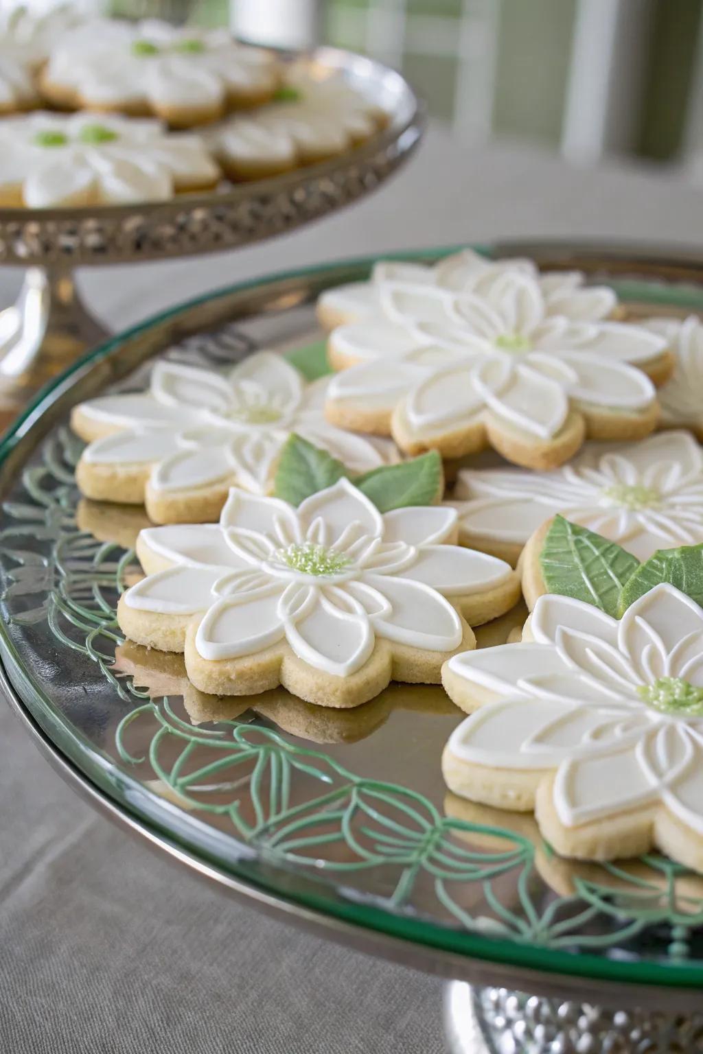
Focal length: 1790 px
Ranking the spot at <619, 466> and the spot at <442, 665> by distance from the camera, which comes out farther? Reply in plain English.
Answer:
The spot at <619, 466> is further.
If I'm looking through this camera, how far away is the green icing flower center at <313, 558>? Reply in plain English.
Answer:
It's 423 millimeters away.
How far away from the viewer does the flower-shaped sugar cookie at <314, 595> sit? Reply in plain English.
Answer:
Approximately 413 millimeters.
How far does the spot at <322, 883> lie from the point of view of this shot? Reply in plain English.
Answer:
342 millimeters.
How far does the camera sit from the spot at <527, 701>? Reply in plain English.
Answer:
The spot at <527, 701> sits about 381 millimeters away.
